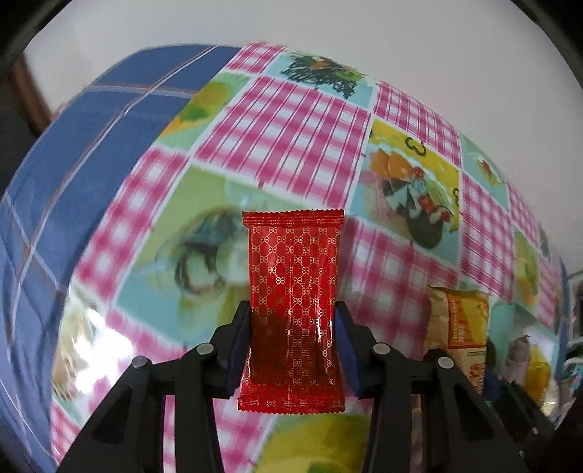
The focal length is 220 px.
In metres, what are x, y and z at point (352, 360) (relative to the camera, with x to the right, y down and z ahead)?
(0.023, 0.042, 0.075)

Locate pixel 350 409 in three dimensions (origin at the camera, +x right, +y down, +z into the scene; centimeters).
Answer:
(3.9, 10.3, 11.4)

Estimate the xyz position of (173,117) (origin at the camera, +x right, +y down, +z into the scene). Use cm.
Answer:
(-11.1, -12.6, 16.3)

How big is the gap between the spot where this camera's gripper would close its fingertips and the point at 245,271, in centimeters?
3.5

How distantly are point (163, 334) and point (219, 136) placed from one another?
0.15 meters

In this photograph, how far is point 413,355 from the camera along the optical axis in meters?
0.13

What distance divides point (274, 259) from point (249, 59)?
23.3cm

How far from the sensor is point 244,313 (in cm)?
10.3

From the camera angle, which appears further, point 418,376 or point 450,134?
point 450,134

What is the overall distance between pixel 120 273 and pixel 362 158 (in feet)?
0.67

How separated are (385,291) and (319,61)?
0.26 metres

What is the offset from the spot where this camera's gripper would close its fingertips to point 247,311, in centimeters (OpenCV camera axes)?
(-2.1, -0.4, -2.4)

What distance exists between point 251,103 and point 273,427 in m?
0.25

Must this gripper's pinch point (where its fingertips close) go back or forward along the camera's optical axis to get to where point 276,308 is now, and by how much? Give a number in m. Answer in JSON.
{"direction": "back", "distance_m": 0.019}

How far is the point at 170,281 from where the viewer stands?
12.3 centimetres

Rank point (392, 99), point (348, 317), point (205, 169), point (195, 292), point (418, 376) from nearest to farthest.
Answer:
point (418, 376) < point (348, 317) < point (195, 292) < point (205, 169) < point (392, 99)

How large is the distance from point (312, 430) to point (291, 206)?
0.15 metres

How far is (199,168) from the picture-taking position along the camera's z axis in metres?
0.15

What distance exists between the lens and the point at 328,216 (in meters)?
0.12

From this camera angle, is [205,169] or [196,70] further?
[196,70]

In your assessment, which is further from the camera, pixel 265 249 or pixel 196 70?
pixel 196 70

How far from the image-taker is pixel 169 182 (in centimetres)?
14.2

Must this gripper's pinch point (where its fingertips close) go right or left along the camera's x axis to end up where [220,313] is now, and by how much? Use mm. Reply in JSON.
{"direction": "left", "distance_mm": 41}

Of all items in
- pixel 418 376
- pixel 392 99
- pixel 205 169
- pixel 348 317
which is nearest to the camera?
pixel 418 376

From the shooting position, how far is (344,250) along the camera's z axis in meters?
0.15

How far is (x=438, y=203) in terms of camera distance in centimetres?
17.1

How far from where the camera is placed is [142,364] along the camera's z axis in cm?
6.2
